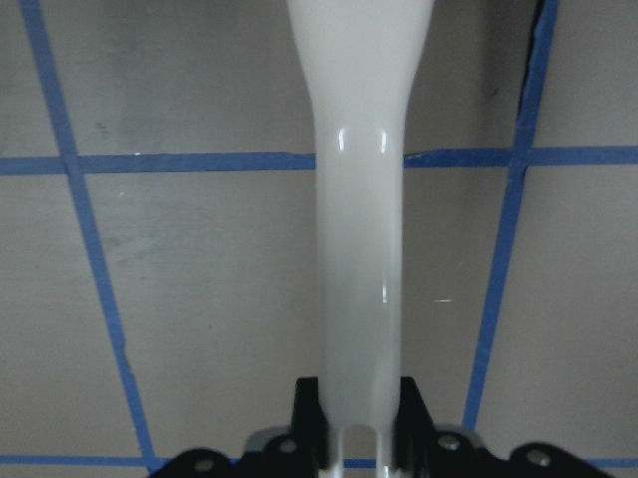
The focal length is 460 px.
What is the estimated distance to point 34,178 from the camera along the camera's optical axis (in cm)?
25.1

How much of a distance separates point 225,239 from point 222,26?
11.3 cm

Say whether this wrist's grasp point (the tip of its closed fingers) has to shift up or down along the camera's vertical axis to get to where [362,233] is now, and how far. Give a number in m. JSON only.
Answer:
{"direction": "up", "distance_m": 0.061}

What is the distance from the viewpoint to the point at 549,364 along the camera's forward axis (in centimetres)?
30.3

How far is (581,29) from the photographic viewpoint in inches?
8.24

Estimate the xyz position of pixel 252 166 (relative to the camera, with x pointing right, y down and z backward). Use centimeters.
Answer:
(-3.8, -3.7, -24.5)

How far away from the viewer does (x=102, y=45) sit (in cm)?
21.9

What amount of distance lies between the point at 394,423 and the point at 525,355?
0.203 meters

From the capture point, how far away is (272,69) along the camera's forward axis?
0.222m

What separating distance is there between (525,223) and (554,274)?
41mm

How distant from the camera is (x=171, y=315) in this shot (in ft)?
0.957

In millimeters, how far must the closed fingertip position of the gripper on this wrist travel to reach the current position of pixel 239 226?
135

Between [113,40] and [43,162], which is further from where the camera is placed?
[43,162]

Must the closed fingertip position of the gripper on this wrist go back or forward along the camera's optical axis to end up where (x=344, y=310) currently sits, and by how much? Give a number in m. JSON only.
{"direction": "back", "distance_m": 0.038}

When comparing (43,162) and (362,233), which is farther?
(43,162)

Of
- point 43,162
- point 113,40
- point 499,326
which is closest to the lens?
point 113,40

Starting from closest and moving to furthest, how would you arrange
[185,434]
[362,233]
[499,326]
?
[362,233] → [499,326] → [185,434]

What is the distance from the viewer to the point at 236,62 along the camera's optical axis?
22.1 centimetres

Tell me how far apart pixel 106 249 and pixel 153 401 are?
12.4 cm

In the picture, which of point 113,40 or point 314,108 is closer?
point 314,108

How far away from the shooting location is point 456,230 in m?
0.260

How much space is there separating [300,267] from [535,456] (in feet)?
0.600

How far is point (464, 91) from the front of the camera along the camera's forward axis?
0.224 metres

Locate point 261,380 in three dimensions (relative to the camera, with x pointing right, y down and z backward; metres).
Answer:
(-0.043, 0.099, -0.315)

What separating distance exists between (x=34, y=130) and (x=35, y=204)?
4.4 cm

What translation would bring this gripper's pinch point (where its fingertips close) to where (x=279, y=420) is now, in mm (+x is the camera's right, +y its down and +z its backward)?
(-44, 74, -173)

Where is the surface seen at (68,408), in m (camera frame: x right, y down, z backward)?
(-0.187, 0.126, -0.333)
